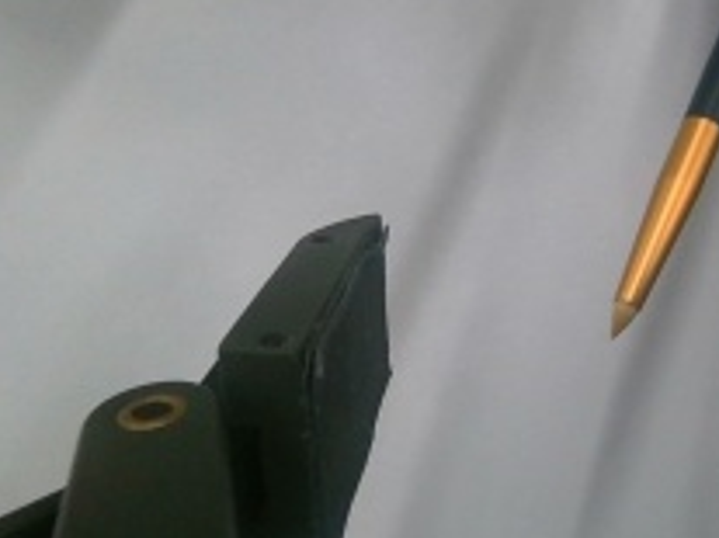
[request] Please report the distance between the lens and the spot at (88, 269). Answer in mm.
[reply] 186 mm
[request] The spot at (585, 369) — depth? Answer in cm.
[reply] 17.7 cm
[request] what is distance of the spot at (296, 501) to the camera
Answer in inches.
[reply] 3.1 in
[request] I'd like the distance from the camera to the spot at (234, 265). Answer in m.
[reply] 0.186 m
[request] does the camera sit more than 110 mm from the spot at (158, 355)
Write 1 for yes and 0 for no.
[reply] 1
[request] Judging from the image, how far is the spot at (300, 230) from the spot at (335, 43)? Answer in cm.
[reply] 5.5 cm
